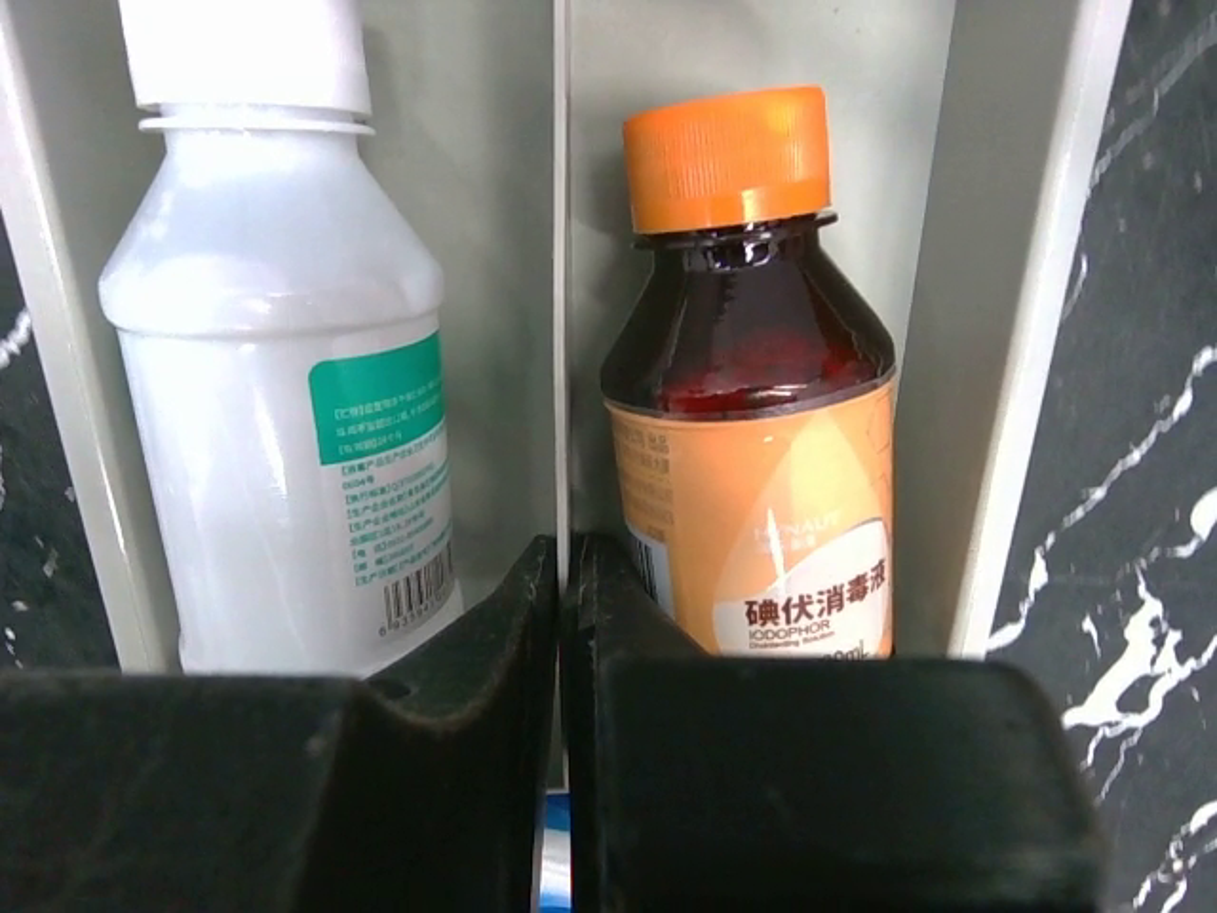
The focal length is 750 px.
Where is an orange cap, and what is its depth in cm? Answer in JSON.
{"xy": [729, 160], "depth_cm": 10.2}
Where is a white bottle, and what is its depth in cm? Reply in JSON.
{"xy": [272, 290], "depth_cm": 9.4}
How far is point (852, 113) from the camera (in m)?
0.127
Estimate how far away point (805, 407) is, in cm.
10.6
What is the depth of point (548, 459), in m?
0.146
